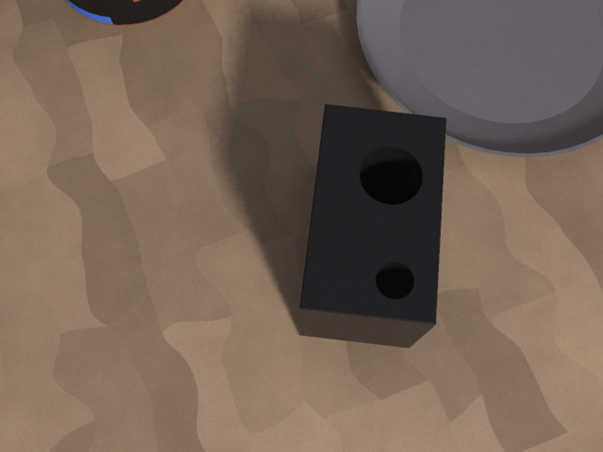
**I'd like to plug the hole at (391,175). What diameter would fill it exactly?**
0.024 m

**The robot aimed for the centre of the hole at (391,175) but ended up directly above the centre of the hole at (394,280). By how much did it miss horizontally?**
0.041 m

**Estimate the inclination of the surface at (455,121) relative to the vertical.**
72°

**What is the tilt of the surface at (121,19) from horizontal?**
90°

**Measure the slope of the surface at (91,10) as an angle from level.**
90°

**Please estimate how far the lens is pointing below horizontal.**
70°

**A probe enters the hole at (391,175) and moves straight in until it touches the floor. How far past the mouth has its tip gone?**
0.042 m

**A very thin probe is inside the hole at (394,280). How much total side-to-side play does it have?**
0.014 m

